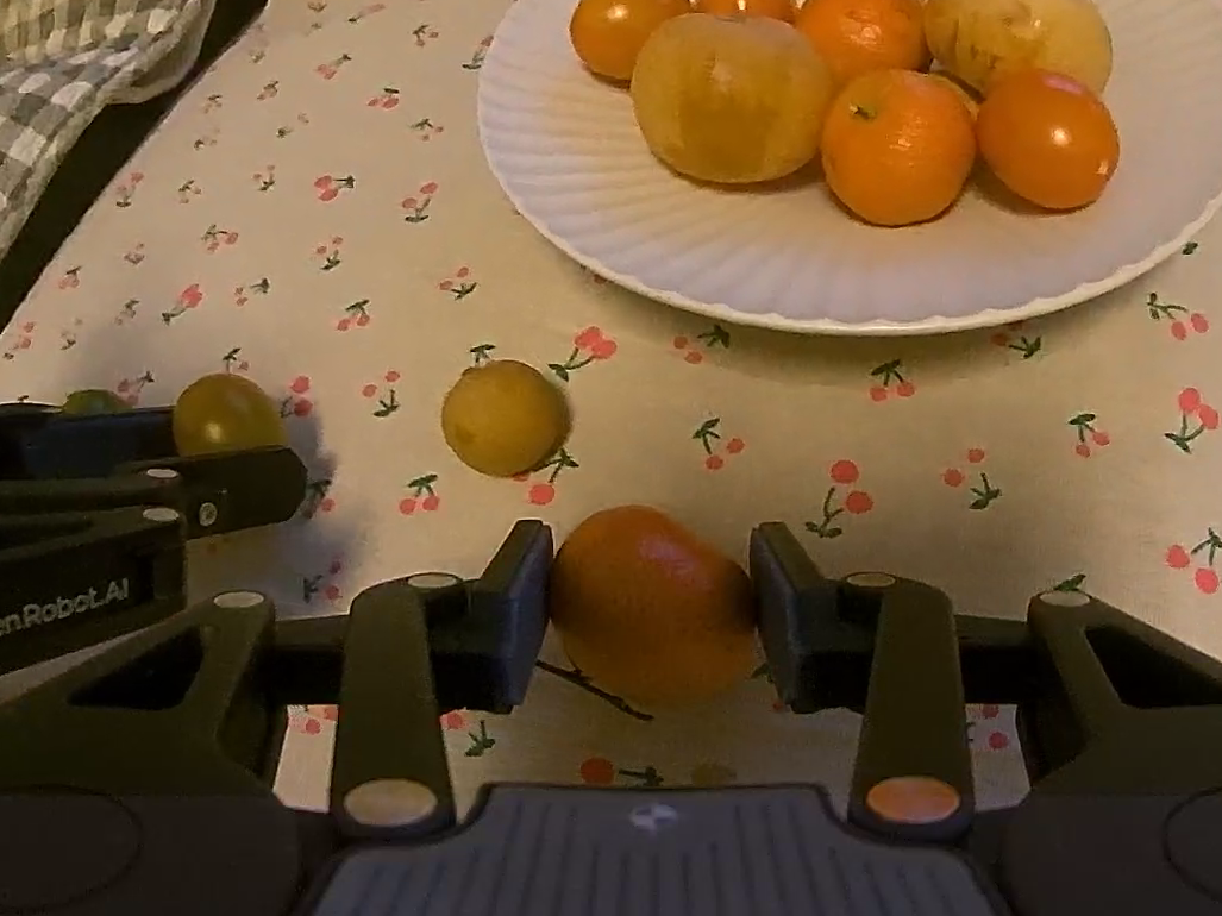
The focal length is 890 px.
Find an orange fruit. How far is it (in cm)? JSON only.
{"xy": [655, 602], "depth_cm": 12.7}
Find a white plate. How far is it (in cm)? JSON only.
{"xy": [1182, 196], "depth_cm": 16.8}
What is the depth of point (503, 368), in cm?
20.3
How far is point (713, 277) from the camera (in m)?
0.186
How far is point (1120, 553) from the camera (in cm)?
16.6
